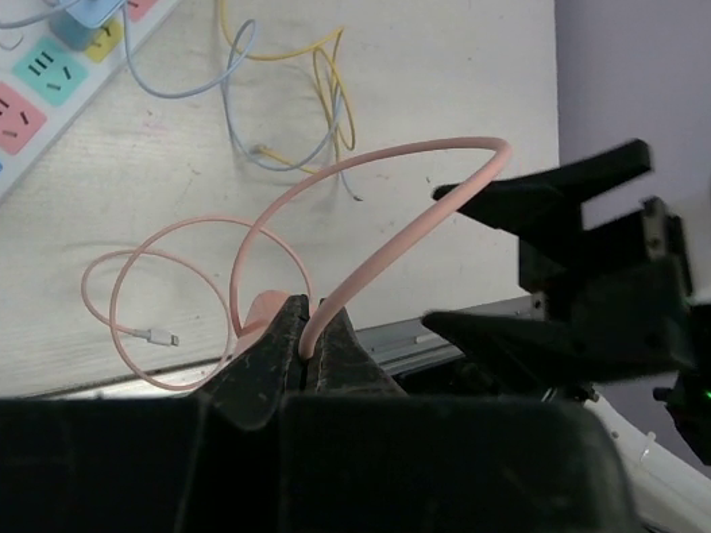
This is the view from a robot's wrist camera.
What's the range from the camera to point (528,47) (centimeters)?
70.4
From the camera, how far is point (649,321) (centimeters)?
26.5
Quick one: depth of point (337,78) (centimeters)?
50.7
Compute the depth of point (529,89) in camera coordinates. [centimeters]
71.0
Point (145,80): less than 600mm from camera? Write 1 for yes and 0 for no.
1
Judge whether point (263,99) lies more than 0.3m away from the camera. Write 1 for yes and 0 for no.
1
